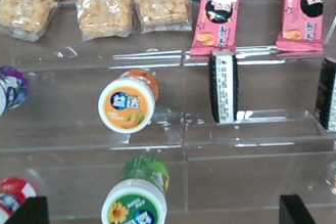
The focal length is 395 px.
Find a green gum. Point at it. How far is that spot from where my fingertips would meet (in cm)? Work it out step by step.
Where the fingertips would meet: pixel (167, 199), depth ≈ 15.5 cm
Green gum: pixel (134, 205), depth ≈ 33.5 cm
Ahead = object depth - fingertip depth = 33.5 - 15.5 = 18.0 cm
Right of the fingertips ≈ -4.0 cm
Down from the fingertips ≈ 6.7 cm
Total distance = √(ahead² + right² + down²) = √(18.0² + (-4.0)² + 6.7²) = 19.6 cm
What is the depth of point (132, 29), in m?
0.512
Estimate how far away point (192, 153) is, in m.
0.565
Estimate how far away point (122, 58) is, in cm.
55.2
